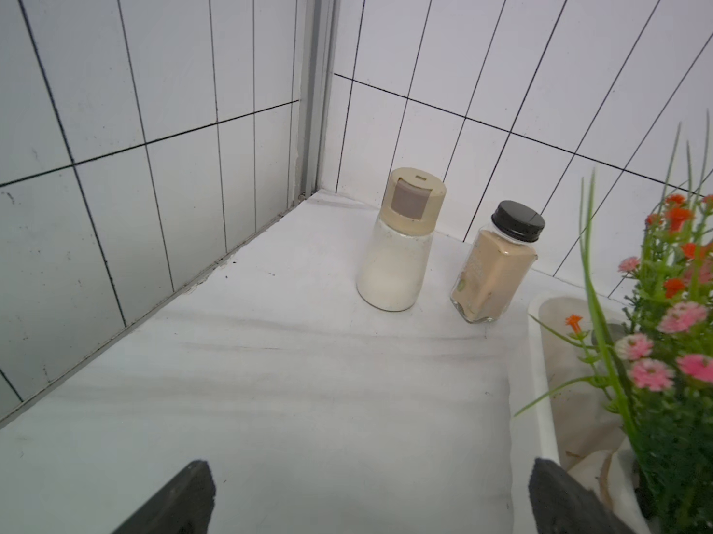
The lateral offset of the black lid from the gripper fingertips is 4.7 inches to the right.
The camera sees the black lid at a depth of 10.0 inches.
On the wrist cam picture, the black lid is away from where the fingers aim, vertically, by 0.8 inches up.
